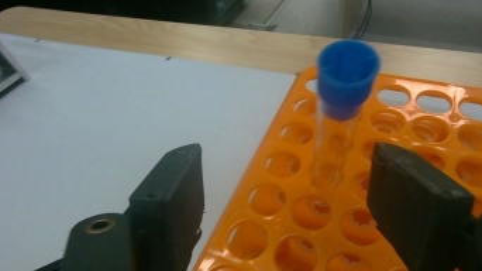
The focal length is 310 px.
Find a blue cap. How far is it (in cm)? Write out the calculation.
Location: (348, 58)
Endpoints: (328, 116), (357, 41)
Size in pixels = sqrt((357 - 328)^2 + (116 - 41)^2) = 80 px
Physical size ≈ 2.2 cm
Distance from the camera = focal length * physical size / size in pixels = 310 * 2.2 / 80 = 8.5 cm
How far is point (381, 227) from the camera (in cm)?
9.3
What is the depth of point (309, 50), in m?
0.341
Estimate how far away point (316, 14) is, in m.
1.723
